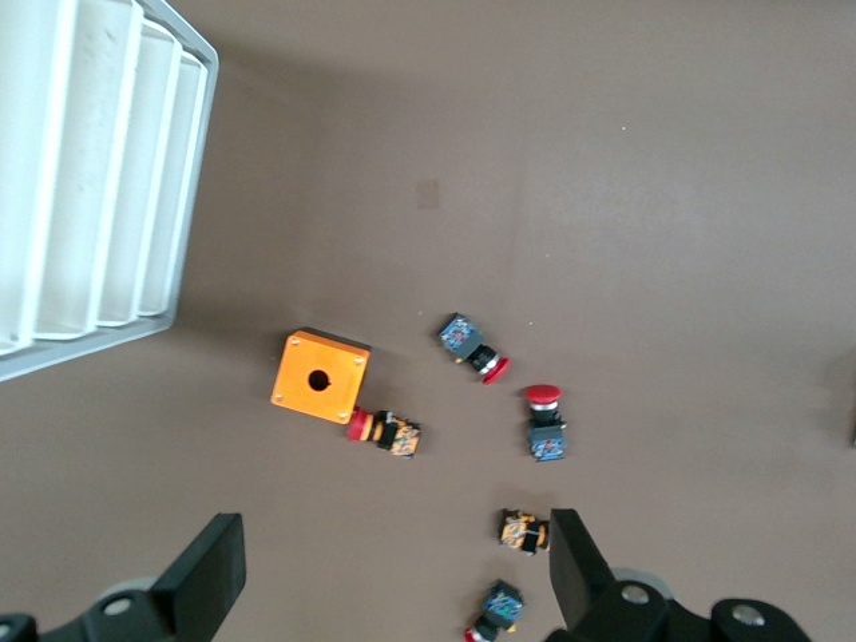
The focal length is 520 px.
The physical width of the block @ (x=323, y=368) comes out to 8.0 cm.
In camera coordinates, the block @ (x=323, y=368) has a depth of 50.1 cm.
